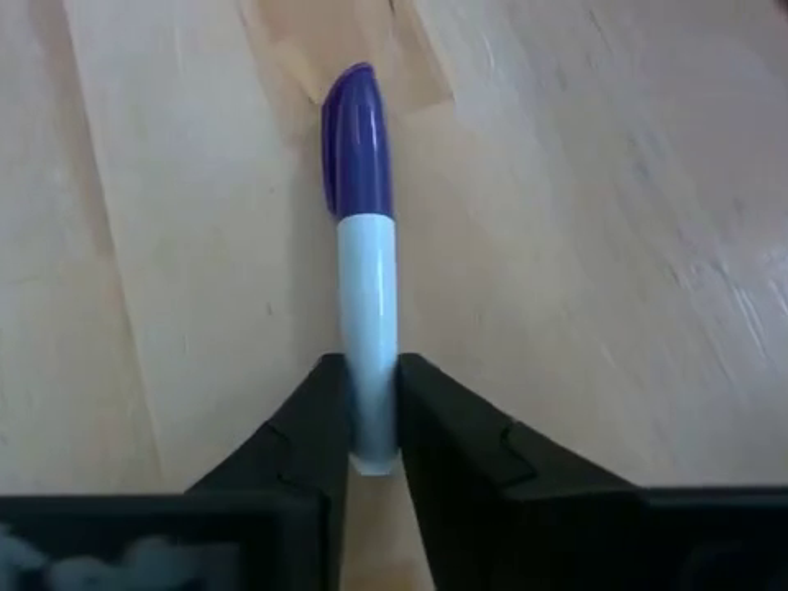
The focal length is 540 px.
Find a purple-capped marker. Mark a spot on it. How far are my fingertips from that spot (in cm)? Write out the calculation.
Where the fingertips would meet: at (383, 385), depth ≈ 10.9 cm
Purple-capped marker: at (358, 186), depth ≈ 10.3 cm
Forward = object depth − fingertip depth = 10.3 − 10.9 = -0.6 cm
Right of the fingertips ≈ -0.5 cm
Down from the fingertips ≈ -3.9 cm
Straight-line distance = √(forward² + right² + down²) = √((-0.6)² + (-0.5)² + (-3.9)²) = 4.0 cm
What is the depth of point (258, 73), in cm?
12.2
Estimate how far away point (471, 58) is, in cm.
12.1
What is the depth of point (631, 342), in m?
0.104
